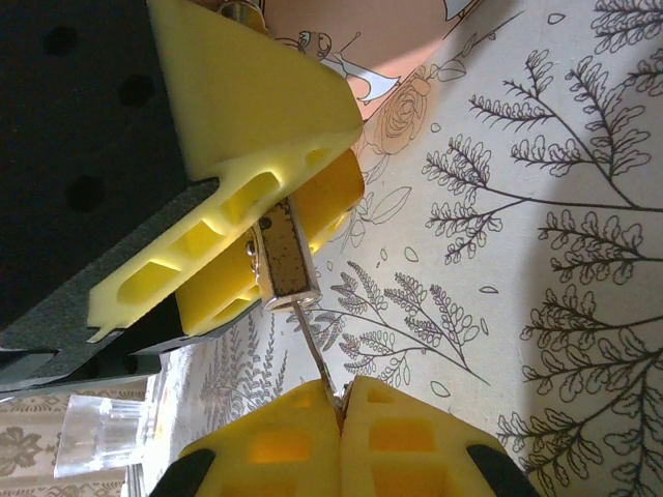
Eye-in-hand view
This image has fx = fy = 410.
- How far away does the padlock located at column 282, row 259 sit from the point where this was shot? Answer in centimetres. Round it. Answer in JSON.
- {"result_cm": 8}
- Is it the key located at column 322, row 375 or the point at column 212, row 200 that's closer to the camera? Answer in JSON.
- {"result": "point at column 212, row 200"}
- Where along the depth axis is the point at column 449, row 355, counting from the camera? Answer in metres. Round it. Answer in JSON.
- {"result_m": 0.10}
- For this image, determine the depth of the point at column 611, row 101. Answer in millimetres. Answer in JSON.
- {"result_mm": 73}
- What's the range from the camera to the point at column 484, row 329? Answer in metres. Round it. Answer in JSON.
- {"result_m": 0.09}
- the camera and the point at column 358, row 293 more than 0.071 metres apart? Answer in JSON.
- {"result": true}
